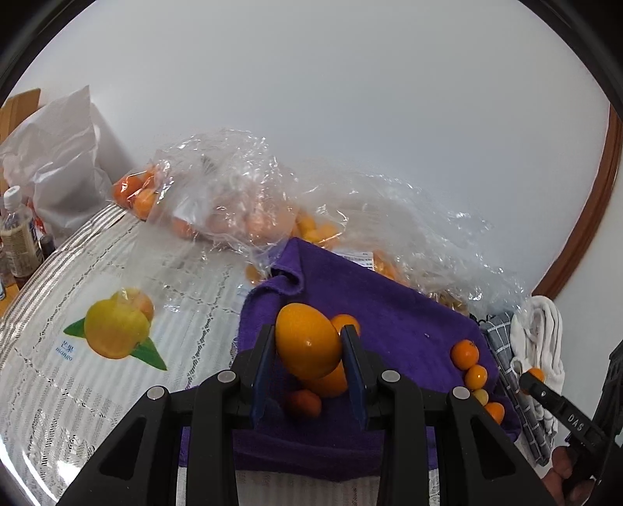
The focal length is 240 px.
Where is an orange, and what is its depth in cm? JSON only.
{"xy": [308, 343], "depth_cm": 10.3}
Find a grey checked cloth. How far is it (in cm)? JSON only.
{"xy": [496, 329], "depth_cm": 32.8}
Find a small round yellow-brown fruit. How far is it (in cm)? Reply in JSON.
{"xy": [115, 327], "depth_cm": 12.9}
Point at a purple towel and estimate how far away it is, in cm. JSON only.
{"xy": [412, 331], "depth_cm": 27.9}
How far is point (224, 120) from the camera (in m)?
0.285
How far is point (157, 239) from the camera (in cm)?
21.0
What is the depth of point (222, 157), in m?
0.223
